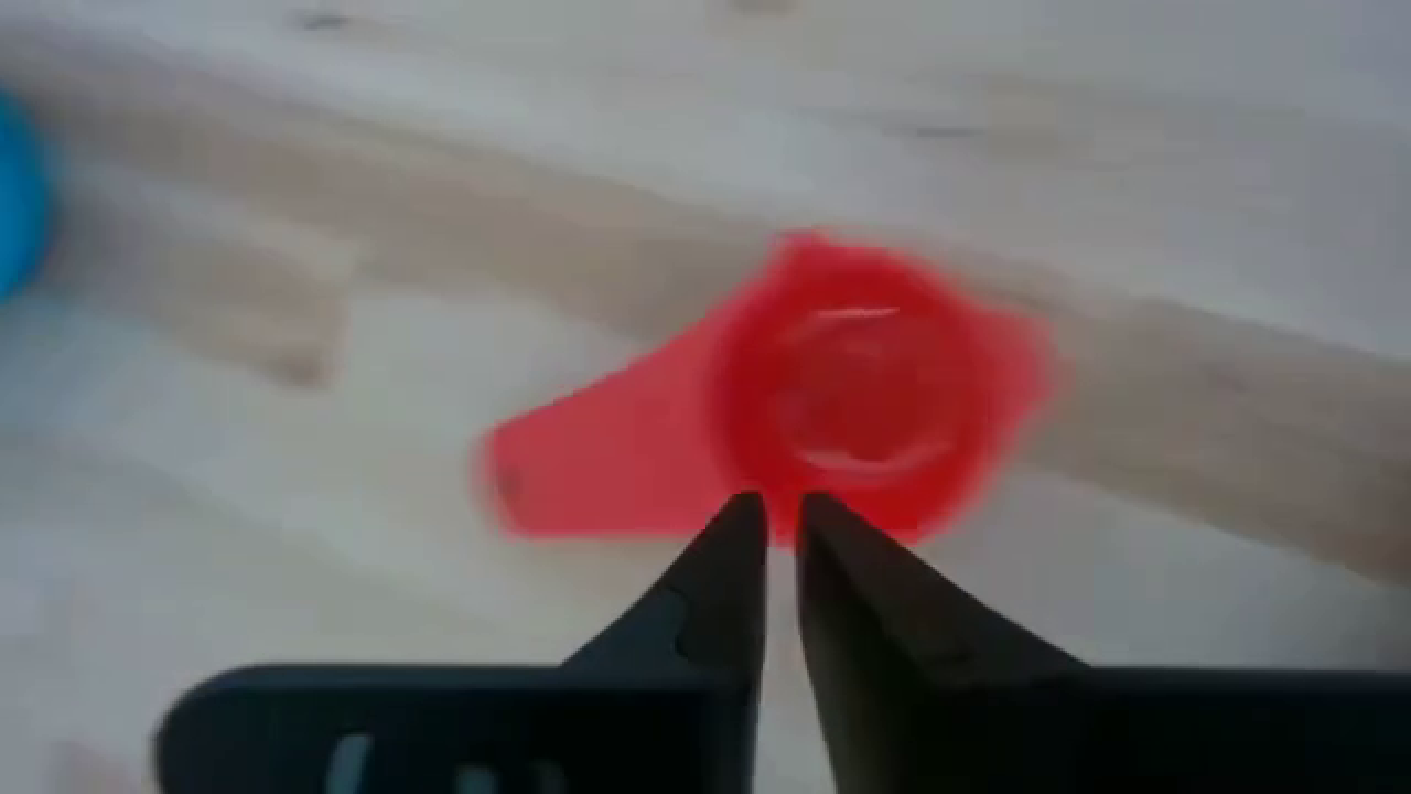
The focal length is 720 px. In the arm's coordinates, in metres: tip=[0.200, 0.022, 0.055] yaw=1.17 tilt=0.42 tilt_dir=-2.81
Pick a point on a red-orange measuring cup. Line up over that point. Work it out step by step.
Red-orange measuring cup: at (849, 387)
Where the gripper would land: (833, 469)
Error right in the picture ≈ 0.004 m
Error up in the picture ≈ 0.019 m
Picture right, in the arm's axes = (cos(yaw), sin(yaw)) = (cos(1.17), sin(1.17)) = (0.390, 0.921)
Picture up, in the arm's axes = (-sin(yaw), cos(yaw)) = (-0.921, 0.390)
Move = error right · picture right + error up · picture up = 0.004 · (0.390, 0.921) + 0.019 · (-0.921, 0.390) = (-0.016, 0.011) m
Goal = tip + move = (0.200, 0.022) + (-0.016, 0.011) = (0.184, 0.033) m
Length of the move = √((-0.016)² + 0.011²) = 0.019 m
Lined up to begin with (within 0.02 m)? 0.019 < 0.02, so yes
